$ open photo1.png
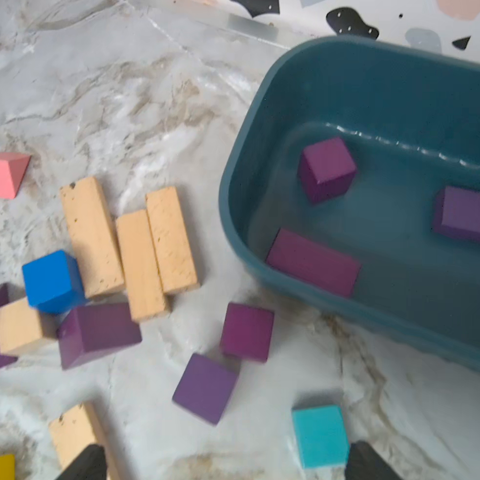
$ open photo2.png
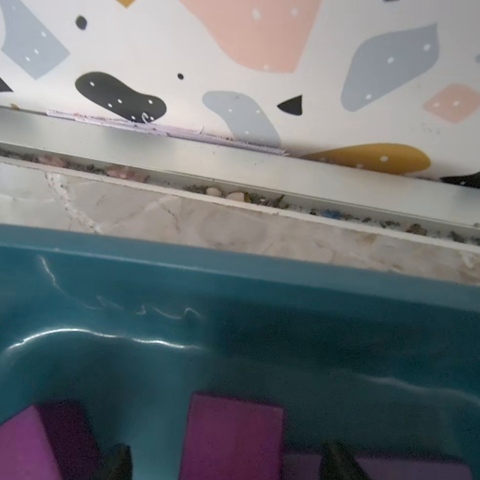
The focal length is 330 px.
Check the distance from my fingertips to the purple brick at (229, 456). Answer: approx. 0.3 cm
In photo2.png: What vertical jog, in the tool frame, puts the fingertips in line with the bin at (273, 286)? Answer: up by 5.0 cm
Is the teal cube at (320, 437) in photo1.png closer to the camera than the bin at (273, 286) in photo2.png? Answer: nope
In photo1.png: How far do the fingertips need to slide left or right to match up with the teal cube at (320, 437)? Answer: right by 5.3 cm
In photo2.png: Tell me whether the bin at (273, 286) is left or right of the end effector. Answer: right
